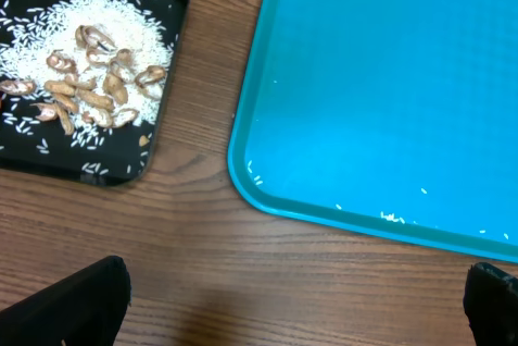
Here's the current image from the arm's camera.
Query: Camera distance of the black tray @ (15, 156) (cm)? Roughly is fine.
Result: 27 cm
Query: Work out how far left or right the black tray @ (15, 156) is from the claw. In cm, please. Roughly is fine.
Result: 22 cm left
